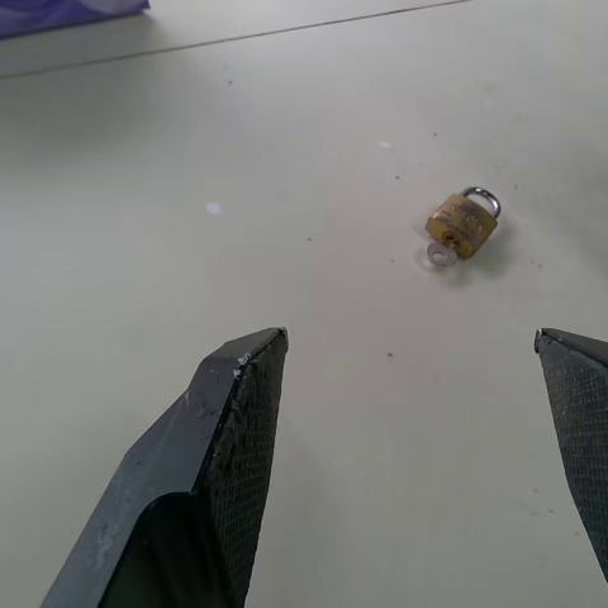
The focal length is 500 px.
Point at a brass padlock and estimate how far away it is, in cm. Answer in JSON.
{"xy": [460, 227], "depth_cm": 20.5}
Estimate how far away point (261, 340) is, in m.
0.089
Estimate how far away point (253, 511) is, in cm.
7.5
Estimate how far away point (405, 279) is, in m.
0.190
